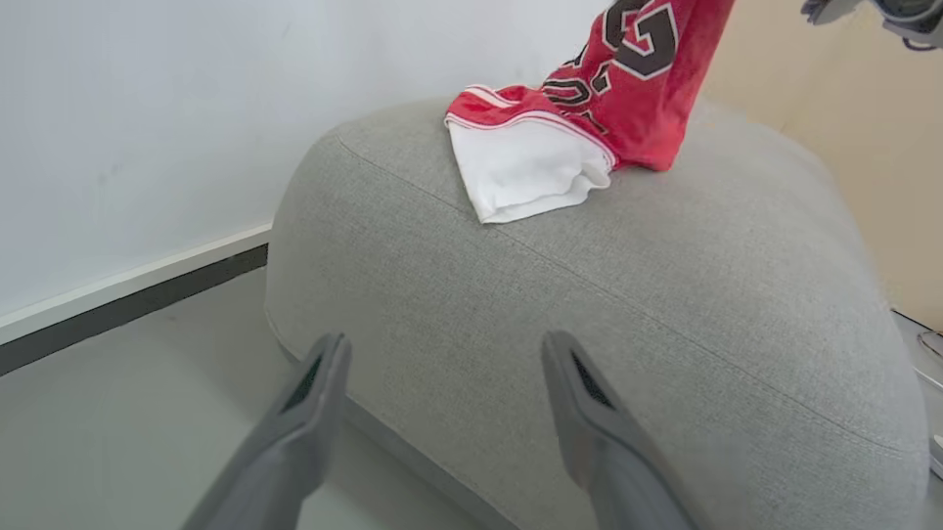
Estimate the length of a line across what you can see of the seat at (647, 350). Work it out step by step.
Real size ≈ 54.9 cm
Endpoints: (264, 308), (917, 381)
Size in pixels = √((917 − 264)² + (381 − 308)²) = 657 px
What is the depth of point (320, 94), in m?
0.673
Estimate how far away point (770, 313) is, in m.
0.323
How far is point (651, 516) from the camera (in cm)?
6.3
